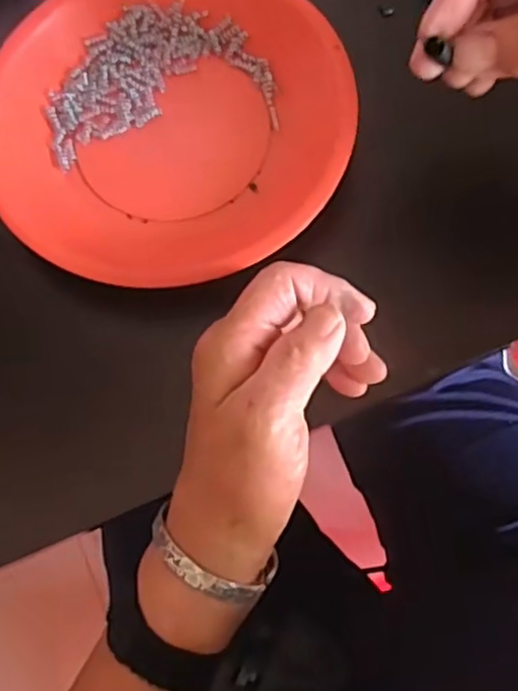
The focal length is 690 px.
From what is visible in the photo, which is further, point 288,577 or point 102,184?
point 288,577

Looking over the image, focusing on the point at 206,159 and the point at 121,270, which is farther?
the point at 206,159

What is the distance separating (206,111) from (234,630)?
0.864 feet

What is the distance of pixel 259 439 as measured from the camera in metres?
0.25

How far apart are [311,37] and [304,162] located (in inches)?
2.92

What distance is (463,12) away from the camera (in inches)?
10.08

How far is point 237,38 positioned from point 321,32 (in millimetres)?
53

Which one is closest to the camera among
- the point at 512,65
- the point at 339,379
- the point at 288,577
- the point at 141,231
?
the point at 512,65

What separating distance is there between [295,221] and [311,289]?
0.07 meters

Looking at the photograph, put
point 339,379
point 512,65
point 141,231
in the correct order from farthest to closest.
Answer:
point 141,231
point 339,379
point 512,65

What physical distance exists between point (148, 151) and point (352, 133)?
116 millimetres

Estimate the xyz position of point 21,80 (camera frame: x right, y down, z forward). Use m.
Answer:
(-0.131, -0.146, 0.369)

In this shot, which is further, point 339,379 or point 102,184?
point 102,184

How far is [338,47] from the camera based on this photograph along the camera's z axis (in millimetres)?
355

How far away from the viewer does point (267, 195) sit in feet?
1.17

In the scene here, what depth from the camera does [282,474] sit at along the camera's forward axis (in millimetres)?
255

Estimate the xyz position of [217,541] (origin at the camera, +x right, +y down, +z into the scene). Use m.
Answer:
(-0.016, 0.074, 0.271)

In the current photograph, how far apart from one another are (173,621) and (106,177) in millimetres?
225

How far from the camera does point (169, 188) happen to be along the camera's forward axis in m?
0.37

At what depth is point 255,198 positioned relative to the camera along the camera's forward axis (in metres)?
0.36

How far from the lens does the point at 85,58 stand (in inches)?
15.16

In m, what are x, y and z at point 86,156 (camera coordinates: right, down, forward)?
(-0.095, -0.104, 0.373)

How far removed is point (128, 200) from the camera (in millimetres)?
369
